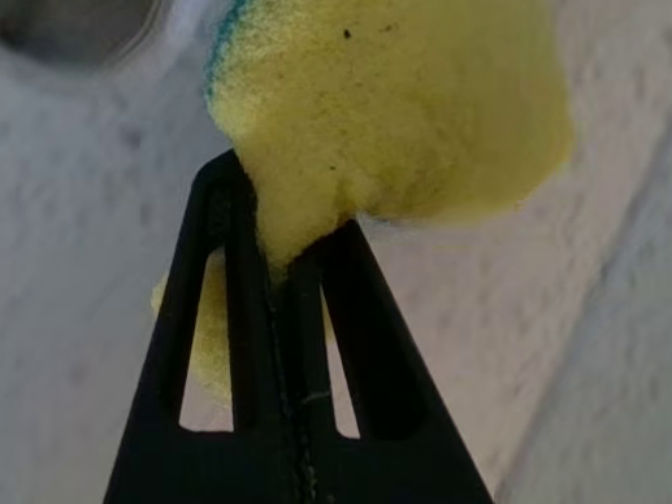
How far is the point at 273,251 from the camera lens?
0.392ft

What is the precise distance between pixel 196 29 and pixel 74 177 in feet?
0.107

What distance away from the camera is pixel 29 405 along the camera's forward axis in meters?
0.143

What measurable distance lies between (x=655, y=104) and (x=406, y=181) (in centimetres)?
7.2

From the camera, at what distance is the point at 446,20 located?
12.9cm

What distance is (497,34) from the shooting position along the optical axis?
0.135 meters

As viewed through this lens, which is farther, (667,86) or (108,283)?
(667,86)

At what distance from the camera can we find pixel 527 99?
0.460 ft

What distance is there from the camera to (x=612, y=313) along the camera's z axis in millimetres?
184

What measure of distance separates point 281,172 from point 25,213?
0.150 feet

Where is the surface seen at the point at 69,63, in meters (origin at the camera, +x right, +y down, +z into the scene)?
(-0.045, -0.032, 0.135)

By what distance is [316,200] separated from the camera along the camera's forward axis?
12.2 centimetres

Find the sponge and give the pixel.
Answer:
[389, 60]

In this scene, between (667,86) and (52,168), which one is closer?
(52,168)

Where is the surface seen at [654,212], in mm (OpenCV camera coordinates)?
(63, -8, 182)

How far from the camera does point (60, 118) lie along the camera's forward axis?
13.2 centimetres
